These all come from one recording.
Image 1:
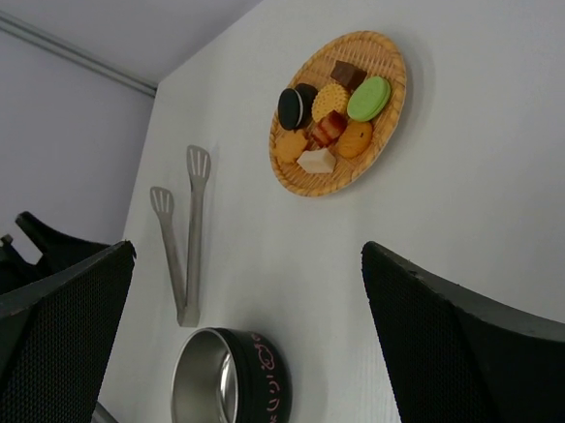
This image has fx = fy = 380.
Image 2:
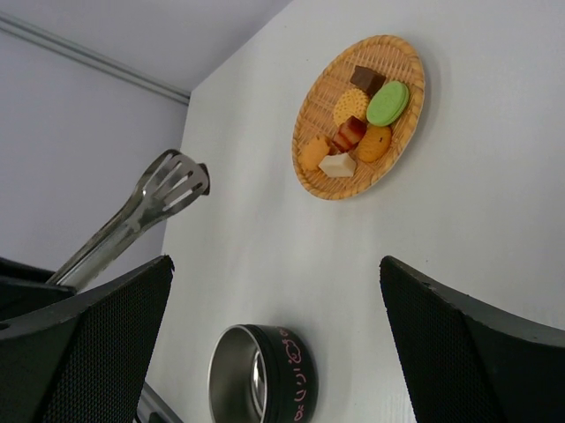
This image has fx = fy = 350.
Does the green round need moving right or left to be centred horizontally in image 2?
left
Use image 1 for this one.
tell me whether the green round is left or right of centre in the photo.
right
